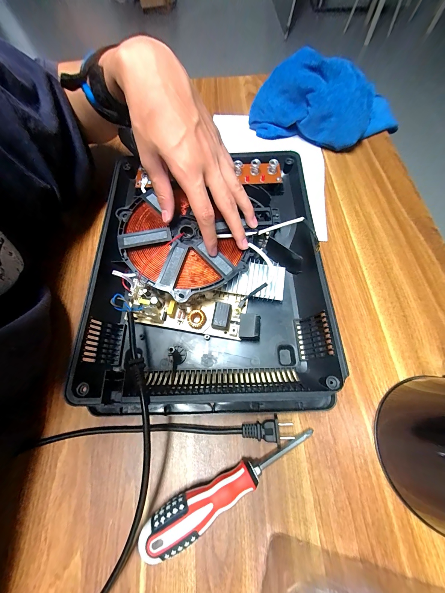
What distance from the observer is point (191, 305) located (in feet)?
0.958

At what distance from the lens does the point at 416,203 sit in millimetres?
373

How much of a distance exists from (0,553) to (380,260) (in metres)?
0.543

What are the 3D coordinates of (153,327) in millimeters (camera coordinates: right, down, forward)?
(-85, 38, 293)

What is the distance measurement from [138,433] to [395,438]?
27.4 centimetres

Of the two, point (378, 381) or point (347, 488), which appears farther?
point (378, 381)

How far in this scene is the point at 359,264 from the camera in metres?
0.340

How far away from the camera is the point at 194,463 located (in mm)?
250

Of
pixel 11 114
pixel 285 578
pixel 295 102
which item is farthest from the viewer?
pixel 295 102

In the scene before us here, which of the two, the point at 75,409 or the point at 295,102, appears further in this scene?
the point at 295,102

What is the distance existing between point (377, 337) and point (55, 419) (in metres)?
0.396

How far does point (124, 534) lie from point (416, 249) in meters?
0.497

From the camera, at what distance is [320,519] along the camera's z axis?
0.757ft

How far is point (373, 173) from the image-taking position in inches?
15.89

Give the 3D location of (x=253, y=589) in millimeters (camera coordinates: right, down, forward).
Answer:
(28, 264, 212)

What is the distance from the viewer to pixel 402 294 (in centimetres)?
32.0

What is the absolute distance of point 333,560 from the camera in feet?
0.714

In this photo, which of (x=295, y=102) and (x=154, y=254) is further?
(x=295, y=102)

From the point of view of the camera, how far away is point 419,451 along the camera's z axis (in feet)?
0.738

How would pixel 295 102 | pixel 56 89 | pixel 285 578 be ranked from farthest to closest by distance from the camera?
pixel 295 102
pixel 56 89
pixel 285 578

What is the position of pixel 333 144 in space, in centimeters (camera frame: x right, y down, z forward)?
(19.6, -26.9, 41.7)

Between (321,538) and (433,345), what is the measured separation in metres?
0.248

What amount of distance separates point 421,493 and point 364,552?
7.7 centimetres
